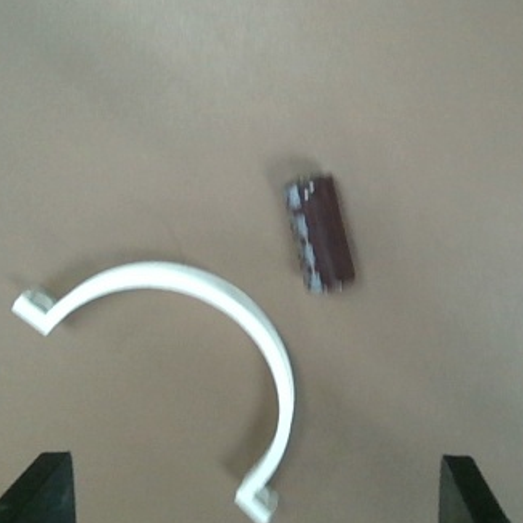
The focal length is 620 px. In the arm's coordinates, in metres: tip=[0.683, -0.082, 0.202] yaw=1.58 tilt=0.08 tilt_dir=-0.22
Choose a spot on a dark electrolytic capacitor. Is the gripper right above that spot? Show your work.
Dark electrolytic capacitor: pixel (313, 206)
Going straight down, the gripper lands at: (284, 300)
Error right in the image: about 0.018 m
Error up in the image: about 0.059 m
Image right, in the arm's axes = (cos(yaw), sin(yaw)) = (cos(1.58), sin(1.58)) = (-0.009, 1.000)
Image up, in the arm's axes = (-sin(yaw), cos(yaw)) = (-1.000, -0.009)
Move = error right * image right + error up * image up = 0.018 * (-0.009, 1.000) + 0.059 * (-1.000, -0.009) = (-0.059, 0.017) m
New position = tip + move = (0.683, -0.082) + (-0.059, 0.017) = (0.624, -0.065) m
Distance to move = sqrt((-0.059)^2 + 0.017^2) = 0.061 m
Lined up (within 0.02 m)? 0.061 >= 0.02, so no
